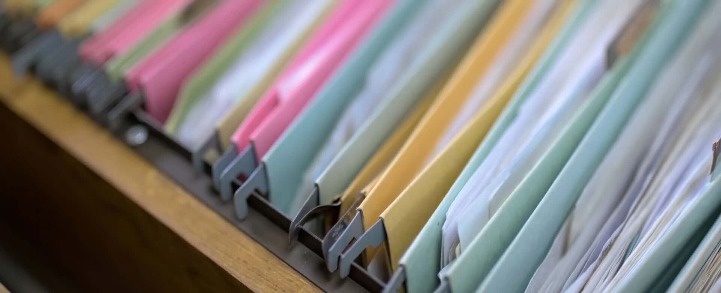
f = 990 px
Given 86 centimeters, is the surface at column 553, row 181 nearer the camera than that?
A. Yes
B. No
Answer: A.
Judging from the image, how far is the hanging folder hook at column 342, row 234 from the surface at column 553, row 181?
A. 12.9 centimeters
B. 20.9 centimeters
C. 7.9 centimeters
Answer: C.
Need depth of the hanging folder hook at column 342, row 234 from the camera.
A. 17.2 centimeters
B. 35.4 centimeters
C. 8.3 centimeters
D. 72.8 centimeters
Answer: B.
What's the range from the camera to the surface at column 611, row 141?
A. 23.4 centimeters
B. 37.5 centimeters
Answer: B.
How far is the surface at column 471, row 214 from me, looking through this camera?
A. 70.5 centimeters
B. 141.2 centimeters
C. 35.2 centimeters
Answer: C.
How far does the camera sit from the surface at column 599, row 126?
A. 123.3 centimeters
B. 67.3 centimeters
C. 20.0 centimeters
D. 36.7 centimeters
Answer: D.
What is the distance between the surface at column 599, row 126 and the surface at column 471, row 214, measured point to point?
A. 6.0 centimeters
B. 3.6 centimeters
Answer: A.
